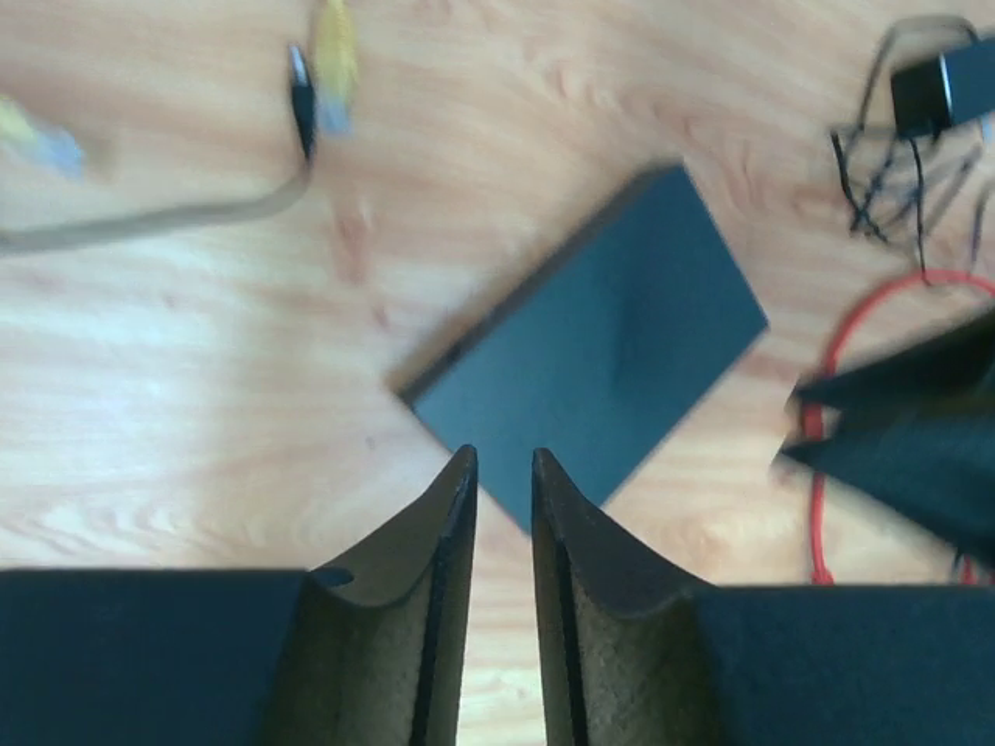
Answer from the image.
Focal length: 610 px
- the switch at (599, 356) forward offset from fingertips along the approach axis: 10 cm.
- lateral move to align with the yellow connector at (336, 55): Left by 6 cm.
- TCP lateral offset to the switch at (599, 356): Right by 4 cm.
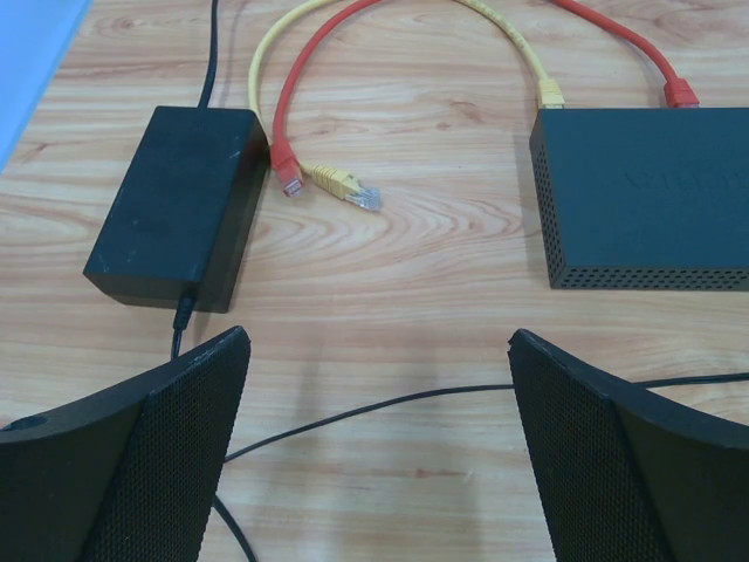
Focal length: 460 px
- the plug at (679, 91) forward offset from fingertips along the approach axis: 17 cm.
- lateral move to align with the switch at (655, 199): Right by 13 cm.
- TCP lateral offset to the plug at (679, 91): Right by 17 cm.
